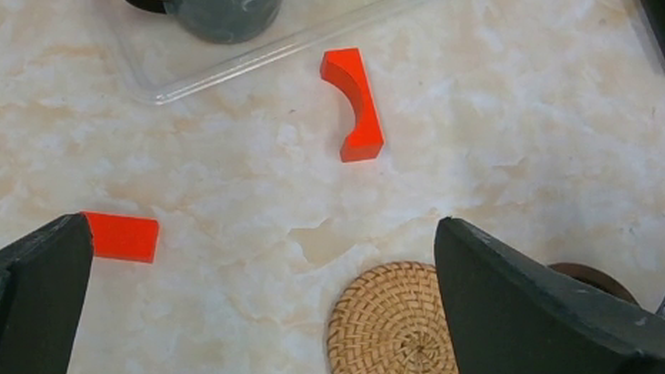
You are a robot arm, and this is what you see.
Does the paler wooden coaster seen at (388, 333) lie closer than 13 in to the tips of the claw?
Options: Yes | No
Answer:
Yes
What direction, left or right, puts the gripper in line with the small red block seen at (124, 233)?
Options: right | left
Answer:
left
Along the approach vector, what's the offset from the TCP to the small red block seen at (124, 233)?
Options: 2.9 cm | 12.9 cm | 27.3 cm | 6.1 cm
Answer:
12.9 cm
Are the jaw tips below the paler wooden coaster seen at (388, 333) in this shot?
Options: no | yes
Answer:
no
